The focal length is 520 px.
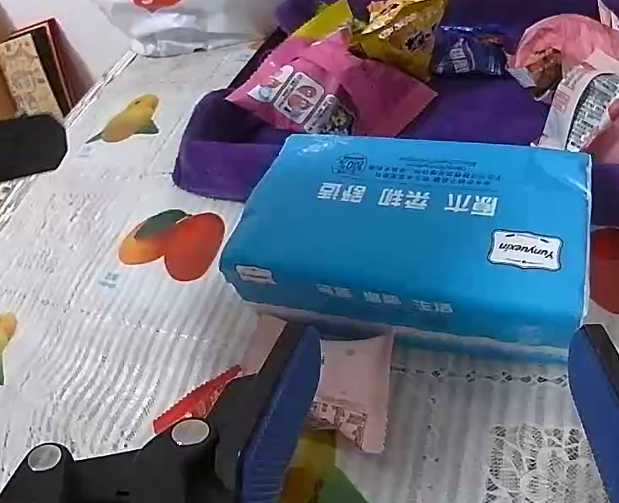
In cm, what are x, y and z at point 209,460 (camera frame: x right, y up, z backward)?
(-1.7, -3.2, -7.6)

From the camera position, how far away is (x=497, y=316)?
18.1cm

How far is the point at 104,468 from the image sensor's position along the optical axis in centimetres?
7.6

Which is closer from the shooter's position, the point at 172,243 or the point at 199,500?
the point at 199,500

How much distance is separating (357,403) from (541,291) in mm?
87

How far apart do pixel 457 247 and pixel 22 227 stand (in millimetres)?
375

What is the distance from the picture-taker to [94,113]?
482mm

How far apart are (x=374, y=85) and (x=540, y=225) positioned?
157 mm

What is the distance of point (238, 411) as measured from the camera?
0.282 feet

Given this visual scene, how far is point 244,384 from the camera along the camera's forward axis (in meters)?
0.09

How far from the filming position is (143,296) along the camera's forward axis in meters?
0.31

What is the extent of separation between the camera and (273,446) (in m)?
0.08

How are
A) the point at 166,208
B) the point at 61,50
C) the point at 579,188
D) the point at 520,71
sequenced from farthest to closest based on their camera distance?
the point at 61,50 > the point at 166,208 > the point at 520,71 > the point at 579,188

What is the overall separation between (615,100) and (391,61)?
0.15 meters

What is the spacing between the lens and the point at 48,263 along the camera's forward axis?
0.36 metres

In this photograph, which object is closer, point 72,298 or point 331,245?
point 331,245

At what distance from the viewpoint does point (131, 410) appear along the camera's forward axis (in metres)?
0.26

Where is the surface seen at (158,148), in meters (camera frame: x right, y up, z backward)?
(-0.125, 0.079, -0.404)

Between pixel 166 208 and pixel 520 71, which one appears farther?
pixel 166 208

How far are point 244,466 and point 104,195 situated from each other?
0.36 meters

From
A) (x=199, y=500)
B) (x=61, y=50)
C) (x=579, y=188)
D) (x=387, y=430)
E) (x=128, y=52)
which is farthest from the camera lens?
(x=61, y=50)

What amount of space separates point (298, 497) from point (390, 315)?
89mm

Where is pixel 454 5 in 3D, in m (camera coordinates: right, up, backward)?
(0.110, 0.199, -0.373)
